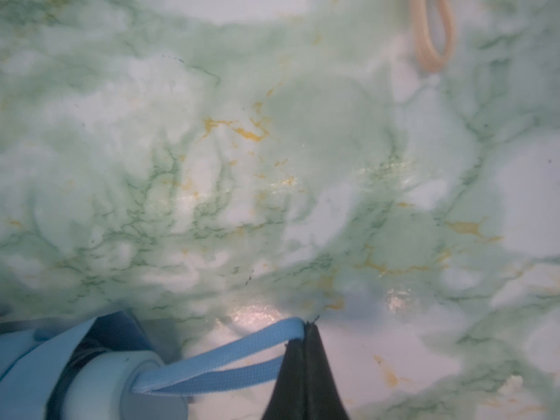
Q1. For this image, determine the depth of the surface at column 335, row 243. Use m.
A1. 0.102m

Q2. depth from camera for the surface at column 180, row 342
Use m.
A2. 0.123m

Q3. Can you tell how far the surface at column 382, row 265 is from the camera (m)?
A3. 0.100m

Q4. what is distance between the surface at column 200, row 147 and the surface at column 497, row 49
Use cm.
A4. 12.2cm

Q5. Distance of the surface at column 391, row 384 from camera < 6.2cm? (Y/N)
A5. N

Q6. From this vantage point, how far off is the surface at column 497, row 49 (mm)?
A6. 80mm

